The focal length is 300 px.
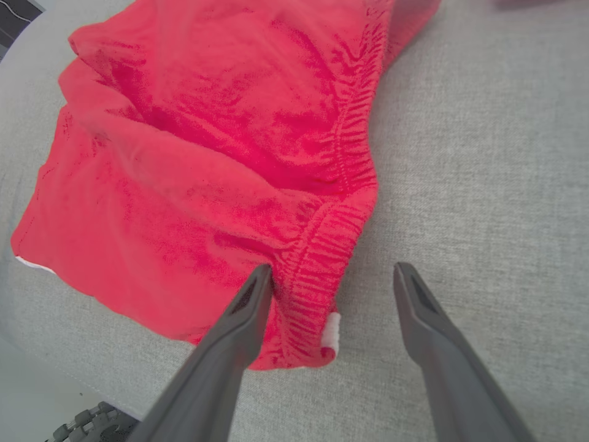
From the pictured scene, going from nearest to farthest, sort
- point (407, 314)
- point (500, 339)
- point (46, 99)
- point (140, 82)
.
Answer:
point (407, 314)
point (500, 339)
point (140, 82)
point (46, 99)

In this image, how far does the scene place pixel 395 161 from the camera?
147 mm

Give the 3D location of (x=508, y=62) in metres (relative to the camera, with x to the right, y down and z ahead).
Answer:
(0.101, -0.075, 0.130)

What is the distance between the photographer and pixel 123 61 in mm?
191

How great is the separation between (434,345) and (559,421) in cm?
7.7

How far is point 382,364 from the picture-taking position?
0.13 meters

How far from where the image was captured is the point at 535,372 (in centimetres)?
10.1

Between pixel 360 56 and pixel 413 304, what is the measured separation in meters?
0.12

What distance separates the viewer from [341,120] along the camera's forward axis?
0.14 m

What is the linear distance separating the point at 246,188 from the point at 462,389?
10.5 cm

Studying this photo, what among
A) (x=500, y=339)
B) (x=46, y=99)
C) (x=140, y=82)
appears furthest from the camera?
(x=46, y=99)

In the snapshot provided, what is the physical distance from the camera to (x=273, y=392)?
0.15 metres

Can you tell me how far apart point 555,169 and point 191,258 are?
17.0 cm

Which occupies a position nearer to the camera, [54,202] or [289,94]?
[289,94]

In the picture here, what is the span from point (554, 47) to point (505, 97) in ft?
0.10

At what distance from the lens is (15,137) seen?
0.35 meters

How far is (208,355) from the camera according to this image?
7.3 cm

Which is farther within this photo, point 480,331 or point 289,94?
point 289,94

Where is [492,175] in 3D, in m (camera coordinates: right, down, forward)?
(0.087, -0.020, 0.123)

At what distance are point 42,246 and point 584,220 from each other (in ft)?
1.00

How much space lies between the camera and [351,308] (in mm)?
140

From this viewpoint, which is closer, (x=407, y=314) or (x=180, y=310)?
(x=407, y=314)

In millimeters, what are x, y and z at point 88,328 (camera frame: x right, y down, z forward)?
(-140, 73, 220)
